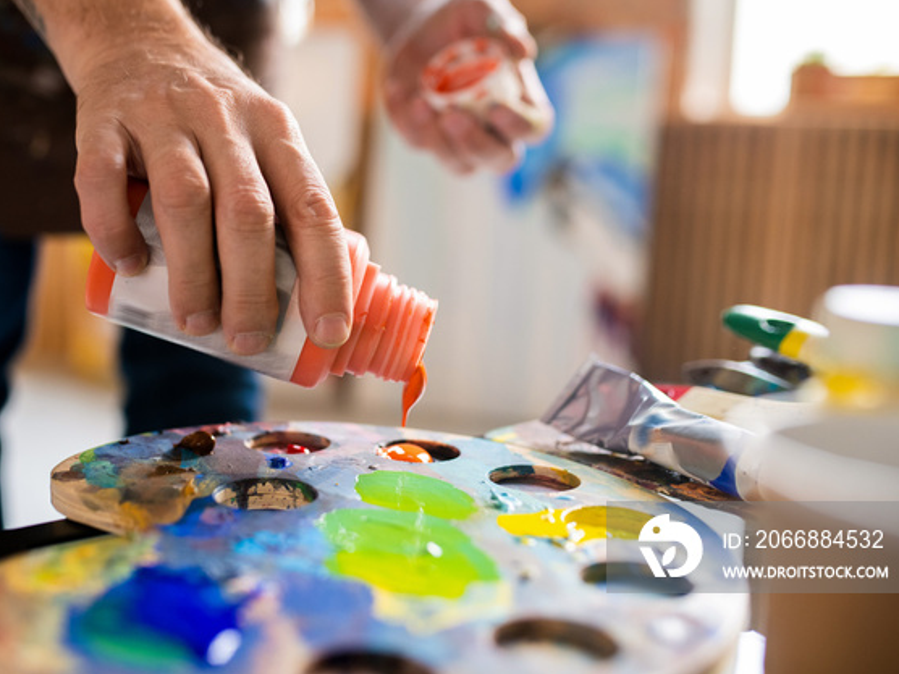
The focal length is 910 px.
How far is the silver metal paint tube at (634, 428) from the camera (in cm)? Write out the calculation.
Edges: (548, 411), (753, 483)
Physical size ≈ 13.3 cm
Size in pixels = √((753 − 548)² + (483 − 411)²) = 217 px
Distance = focal length × physical size ÷ size in pixels = 910 × 13.3 ÷ 217 = 55.8 cm
